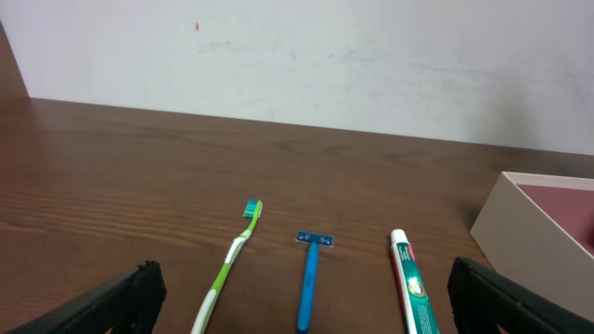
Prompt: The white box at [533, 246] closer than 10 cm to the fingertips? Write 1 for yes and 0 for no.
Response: 0

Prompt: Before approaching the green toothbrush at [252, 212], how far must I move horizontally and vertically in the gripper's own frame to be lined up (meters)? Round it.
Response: It's 0.06 m to the left and 0.13 m down in the gripper's frame.

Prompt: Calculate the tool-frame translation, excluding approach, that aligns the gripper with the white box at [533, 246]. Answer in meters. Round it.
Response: The in-plane displacement from the gripper axis to the white box at [533, 246] amounts to 0.22 m to the right and 0.12 m down.

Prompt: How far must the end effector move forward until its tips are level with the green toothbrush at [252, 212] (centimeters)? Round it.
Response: Estimated 23 cm.

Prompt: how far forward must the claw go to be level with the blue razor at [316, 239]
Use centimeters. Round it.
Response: Approx. 19 cm.

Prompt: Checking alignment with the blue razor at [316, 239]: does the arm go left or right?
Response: Going by the photo, right.

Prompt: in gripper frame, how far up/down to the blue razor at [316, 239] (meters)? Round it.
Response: The gripper's vertical error to the blue razor at [316, 239], expressed in its own frame, is 0.14 m down.

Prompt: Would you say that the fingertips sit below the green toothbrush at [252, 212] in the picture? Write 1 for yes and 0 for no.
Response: 1.

